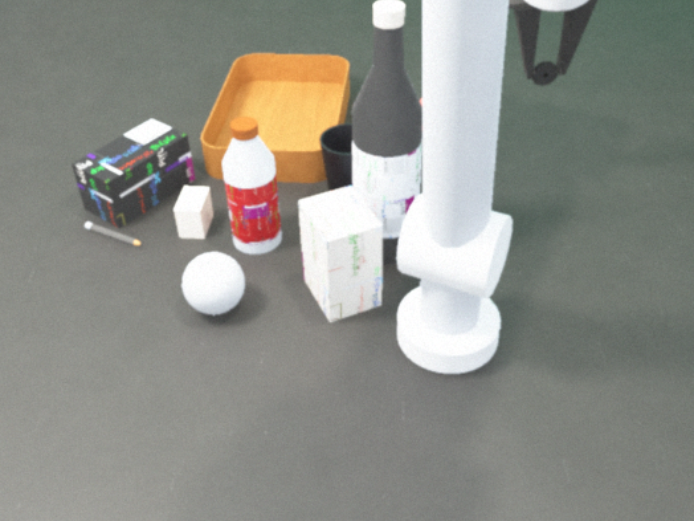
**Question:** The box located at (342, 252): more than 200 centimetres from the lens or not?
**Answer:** No

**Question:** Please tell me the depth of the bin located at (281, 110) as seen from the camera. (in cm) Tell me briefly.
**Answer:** Maybe 117 centimetres.

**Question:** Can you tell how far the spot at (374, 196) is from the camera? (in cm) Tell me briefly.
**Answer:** Looks like 85 centimetres.

